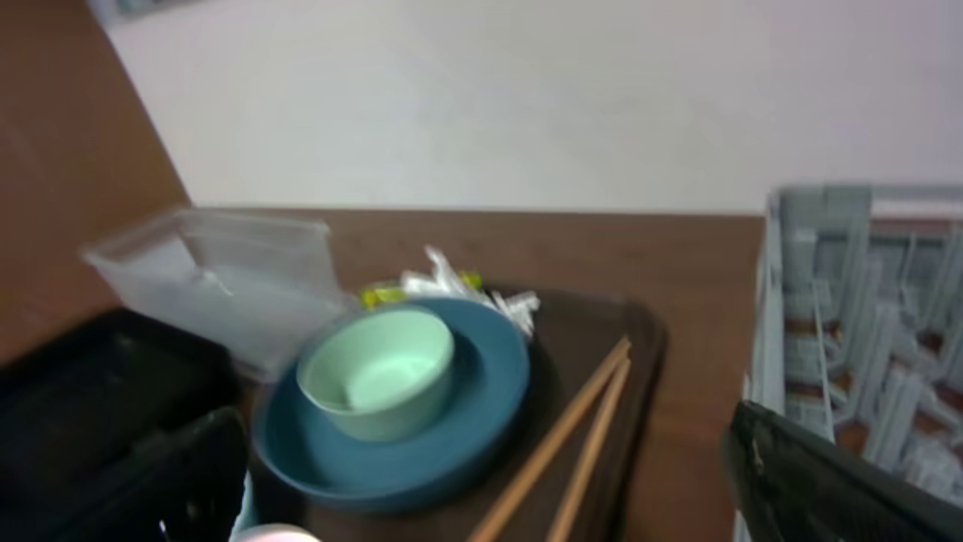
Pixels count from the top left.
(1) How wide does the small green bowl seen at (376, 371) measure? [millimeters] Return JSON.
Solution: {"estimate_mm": 112}
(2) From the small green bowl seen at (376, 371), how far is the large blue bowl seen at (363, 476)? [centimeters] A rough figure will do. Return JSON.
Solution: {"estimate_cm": 10}
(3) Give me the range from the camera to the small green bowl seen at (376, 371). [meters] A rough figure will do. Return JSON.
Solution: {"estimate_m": 0.43}
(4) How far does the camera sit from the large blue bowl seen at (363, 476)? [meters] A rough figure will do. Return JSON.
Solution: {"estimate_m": 0.34}
